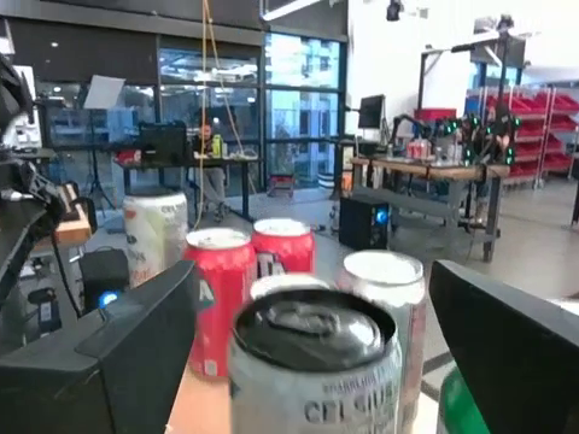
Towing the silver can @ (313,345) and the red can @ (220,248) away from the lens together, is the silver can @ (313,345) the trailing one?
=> Yes
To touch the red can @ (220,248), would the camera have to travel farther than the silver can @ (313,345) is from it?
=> Yes
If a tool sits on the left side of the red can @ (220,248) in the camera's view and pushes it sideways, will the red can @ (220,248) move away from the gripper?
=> No
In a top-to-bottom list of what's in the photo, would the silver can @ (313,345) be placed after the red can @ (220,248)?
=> Yes
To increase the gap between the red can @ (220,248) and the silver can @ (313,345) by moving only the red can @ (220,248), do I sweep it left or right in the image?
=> Left
